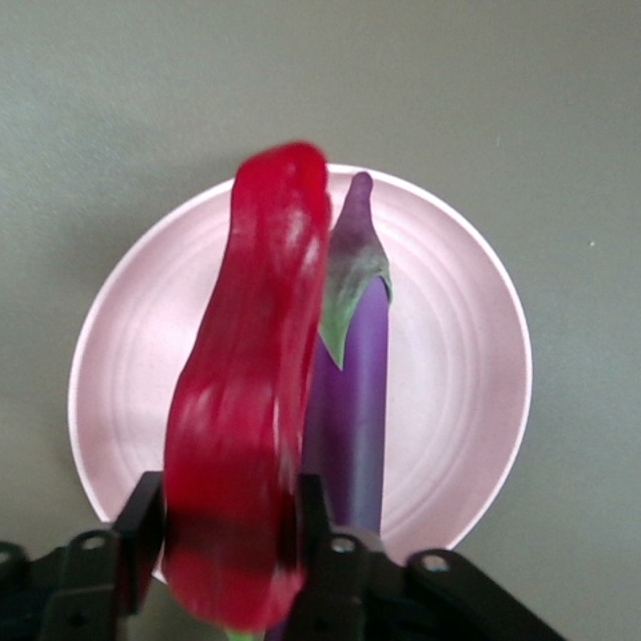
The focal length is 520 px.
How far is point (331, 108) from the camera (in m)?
0.221
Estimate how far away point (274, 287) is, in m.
0.126
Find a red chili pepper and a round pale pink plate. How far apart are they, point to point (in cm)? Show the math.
Red chili pepper: pixel (242, 387), depth ~ 12.7 cm
Round pale pink plate: pixel (460, 383), depth ~ 24.3 cm
Offset in the image plane ~ 9.8 cm
Depth offset = 24.3 - 12.7 = 11.6 cm
Straight-line distance = sqrt(offset in the image plane**2 + depth offset**2) = sqrt(9.8**2 + 11.6**2) = 15.2 cm
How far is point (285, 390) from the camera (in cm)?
12.7
